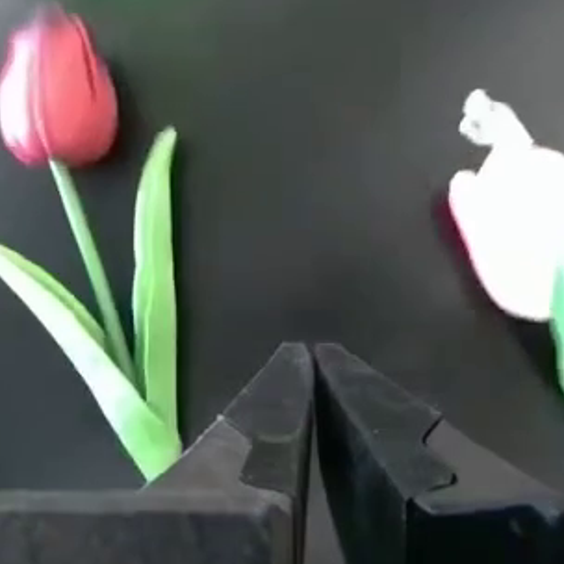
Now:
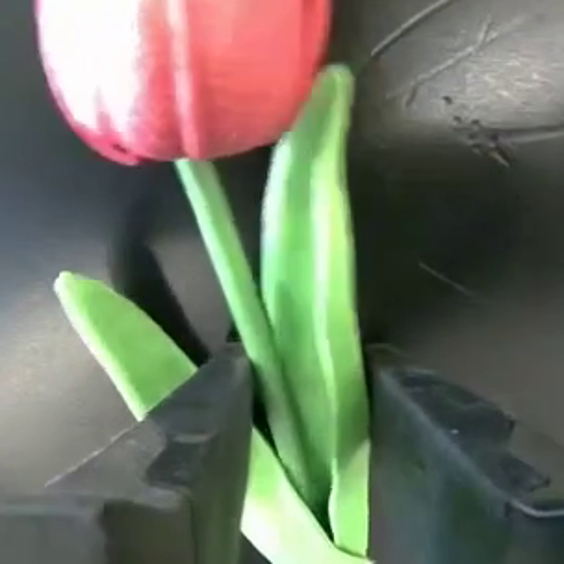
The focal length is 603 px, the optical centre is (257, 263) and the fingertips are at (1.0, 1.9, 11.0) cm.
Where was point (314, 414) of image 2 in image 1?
[140, 329]
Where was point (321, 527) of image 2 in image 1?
[136, 389]
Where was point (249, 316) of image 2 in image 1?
[90, 256]
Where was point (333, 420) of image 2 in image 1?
[146, 331]
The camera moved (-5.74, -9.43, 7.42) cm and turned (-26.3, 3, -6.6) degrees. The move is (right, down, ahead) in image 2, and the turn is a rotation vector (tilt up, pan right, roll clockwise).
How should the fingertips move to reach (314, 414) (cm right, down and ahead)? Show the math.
Same point in image 1: (140, 329)
Lens distortion: small
Without the rotation = (140, 329) rotated by (26.3, -3, 6.6) degrees = (107, 25)
Shift in y = 25 − 414 = -389 px
Pixels from centre = 25 − 263 = -238 px
Depth = (focal length × move down − pixels from centre × move ahead) ÷ shift = (603 × (-9.43) − (-238) × 7.42) ÷ (-389) = (-5686.29 − (-1765.96)) ÷ (-389) = -3920.33 ÷ (-389) = 10.1 cm
Right of the camera = (x − centre x) × depth ÷ focal length = (314 − 257) × 10.1 ÷ 603 = 1.0 cm
Down from the camera = (y − centre y) × depth ÷ focal length = (414 − 263) × 10.1 ÷ 603 = 2.5 cm
Offset = (right, down, depth) − fingertips = (1.0, 2.5, 10.1) − (1.0, 1.9, 11.0) = (0.0, 0.6, -0.9) cm
If I closed now, would that point be between the fingertips? yes
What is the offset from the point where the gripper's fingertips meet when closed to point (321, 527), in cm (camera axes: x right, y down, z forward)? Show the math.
Same point in image 1: (136, 389)
Lens distortion: small
Without the rotation = (136, 389) rotated by (26.3, -3, 6.6) degrees = (102, 90)
Shift in y = 90 − 527 = -437 px
Pixels from centre = 90 − 263 = -173 px
Depth = (focal length × move down − pixels from centre × move ahead) ÷ shift = (603 × (-9.43) − (-173) × 7.42) ÷ (-437) = (-5686.29 − (-1283.66)) ÷ (-437) = -4402.63 ÷ (-437) = 10.1 cm
Right of the camera = (x − centre x) × depth ÷ focal length = (321 − 257) × 10.1 ÷ 603 = 1.1 cm
Down from the camera = (y − centre y) × depth ÷ focal length = (527 − 263) × 10.1 ÷ 603 = 4.4 cm
Offset = (right, down, depth) − fingertips = (1.1, 4.4, 10.1) − (1.0, 1.9, 11.0) = (0.1, 2.5, -0.9) cm
If I closed now, would that point be between the fingertips? no
